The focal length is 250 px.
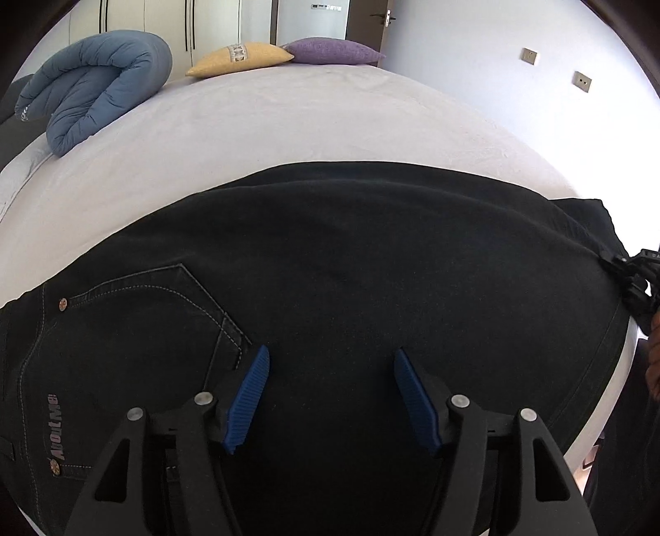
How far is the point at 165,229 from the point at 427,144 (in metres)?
0.33

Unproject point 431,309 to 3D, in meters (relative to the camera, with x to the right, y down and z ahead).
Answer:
(0.057, 0.015, 0.134)

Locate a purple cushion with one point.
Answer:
[330,52]

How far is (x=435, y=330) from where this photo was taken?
127 millimetres

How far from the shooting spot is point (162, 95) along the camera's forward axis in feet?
1.83

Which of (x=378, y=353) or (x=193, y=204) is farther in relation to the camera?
(x=193, y=204)

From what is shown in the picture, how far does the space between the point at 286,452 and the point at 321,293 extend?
8.2 centimetres

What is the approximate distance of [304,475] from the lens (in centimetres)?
9.0

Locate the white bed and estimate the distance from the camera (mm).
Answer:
(289, 124), 303 mm

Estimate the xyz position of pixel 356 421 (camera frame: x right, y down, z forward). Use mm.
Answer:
(12, 64, 104)

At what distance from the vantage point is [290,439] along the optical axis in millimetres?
98

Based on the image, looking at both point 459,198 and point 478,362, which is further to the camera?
point 459,198

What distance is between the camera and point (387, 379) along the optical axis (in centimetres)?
11.5

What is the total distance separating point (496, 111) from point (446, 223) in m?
1.60

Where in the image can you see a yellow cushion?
(239, 58)

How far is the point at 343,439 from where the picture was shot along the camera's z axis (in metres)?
0.10

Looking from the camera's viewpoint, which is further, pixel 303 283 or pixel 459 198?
pixel 459 198

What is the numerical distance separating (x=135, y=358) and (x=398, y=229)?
0.586 feet

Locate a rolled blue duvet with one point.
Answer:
[95,87]

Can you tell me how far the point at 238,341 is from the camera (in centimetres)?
12.2

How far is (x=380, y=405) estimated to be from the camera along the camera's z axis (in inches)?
4.25
